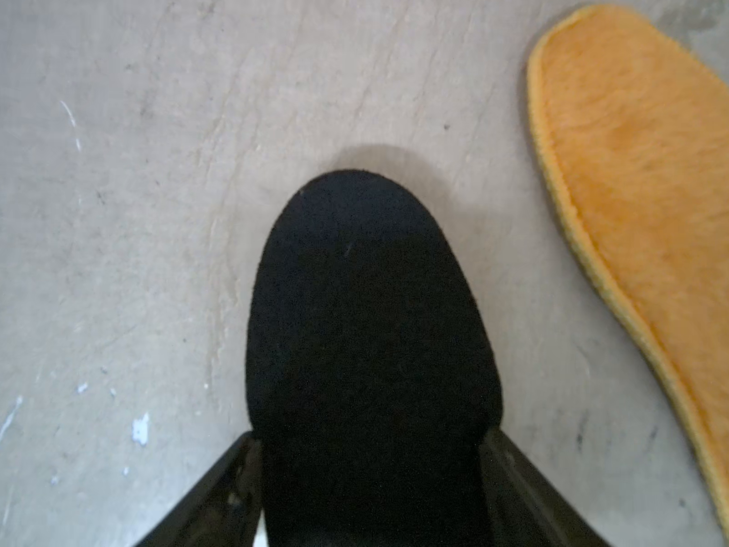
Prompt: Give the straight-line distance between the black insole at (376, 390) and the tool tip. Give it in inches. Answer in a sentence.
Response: From the end effector fingertips to the black insole at (376, 390) it is 0.8 inches.

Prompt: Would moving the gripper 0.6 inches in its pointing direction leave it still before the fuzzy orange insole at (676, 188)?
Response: yes

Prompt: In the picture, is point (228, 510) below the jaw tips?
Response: Yes.

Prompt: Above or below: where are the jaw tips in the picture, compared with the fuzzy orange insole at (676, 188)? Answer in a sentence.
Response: In the picture, the jaw tips are below the fuzzy orange insole at (676, 188).

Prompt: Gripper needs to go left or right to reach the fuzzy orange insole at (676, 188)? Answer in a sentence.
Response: For alignment with the fuzzy orange insole at (676, 188), the direction of travel is right.

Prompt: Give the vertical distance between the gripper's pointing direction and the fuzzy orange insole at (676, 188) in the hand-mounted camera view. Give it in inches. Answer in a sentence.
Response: In the gripper frame, the fuzzy orange insole at (676, 188)'s up/down displacement from the approach line is 2.6 inches up.

